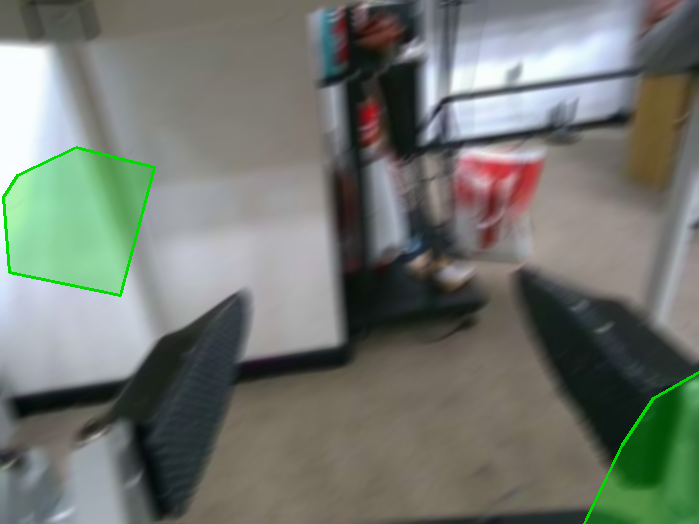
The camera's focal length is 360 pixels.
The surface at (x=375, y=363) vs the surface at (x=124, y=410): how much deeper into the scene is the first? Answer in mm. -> 920
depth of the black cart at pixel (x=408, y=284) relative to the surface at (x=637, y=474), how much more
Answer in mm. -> 1068
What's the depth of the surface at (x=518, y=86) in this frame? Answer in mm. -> 2621
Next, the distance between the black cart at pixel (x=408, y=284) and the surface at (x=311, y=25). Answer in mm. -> 638
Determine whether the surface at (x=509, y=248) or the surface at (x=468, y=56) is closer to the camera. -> surface at (x=509, y=248)
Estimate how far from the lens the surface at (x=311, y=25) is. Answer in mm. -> 751
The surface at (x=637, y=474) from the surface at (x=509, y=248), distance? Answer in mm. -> 1400
